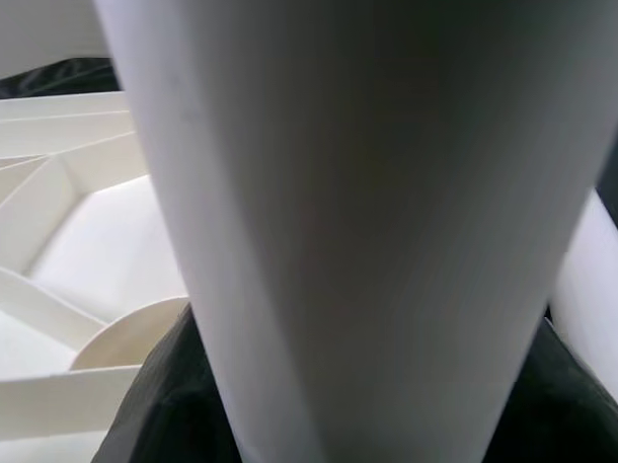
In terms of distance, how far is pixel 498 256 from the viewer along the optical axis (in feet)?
0.170

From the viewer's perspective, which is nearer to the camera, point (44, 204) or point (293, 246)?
point (293, 246)

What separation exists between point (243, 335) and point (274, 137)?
0.029 metres

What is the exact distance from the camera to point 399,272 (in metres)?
0.050

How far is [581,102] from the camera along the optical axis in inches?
1.80

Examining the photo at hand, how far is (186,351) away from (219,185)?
0.028m

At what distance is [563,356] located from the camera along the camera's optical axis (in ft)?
0.203

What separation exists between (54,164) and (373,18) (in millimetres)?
262

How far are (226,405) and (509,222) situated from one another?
0.157ft

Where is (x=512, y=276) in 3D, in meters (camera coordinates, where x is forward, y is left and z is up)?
(0.054, -0.027, -0.006)

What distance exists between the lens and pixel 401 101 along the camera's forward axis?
42 mm

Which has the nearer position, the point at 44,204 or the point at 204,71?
the point at 204,71

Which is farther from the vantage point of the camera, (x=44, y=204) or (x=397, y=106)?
(x=44, y=204)

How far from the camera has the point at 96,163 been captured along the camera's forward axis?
0.832 feet

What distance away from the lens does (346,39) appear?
0.129 ft

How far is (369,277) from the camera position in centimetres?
5.0

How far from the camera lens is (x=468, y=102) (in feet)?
0.143

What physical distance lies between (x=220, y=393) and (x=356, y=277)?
29 mm

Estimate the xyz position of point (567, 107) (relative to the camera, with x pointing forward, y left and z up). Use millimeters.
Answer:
(46, -29, 14)

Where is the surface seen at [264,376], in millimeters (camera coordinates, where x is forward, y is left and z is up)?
(59, 6, -21)
